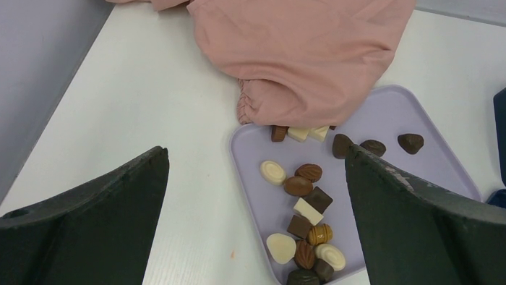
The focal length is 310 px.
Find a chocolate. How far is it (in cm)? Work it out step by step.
Location: (409, 140)
Opposite edges: (399, 144), (423, 144)
Size in the image = 423 − 399 = 24 px
Physical size ≈ 3.3 cm
Depth = focal length × physical size / size in the image = 310 × 3.3 / 24 = 42.6 cm
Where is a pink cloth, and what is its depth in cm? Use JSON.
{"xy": [301, 28], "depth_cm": 48.7}
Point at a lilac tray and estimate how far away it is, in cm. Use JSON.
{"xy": [389, 115], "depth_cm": 48.2}
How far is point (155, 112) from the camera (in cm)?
44.7
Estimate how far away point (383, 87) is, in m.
0.50
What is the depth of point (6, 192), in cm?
40.2
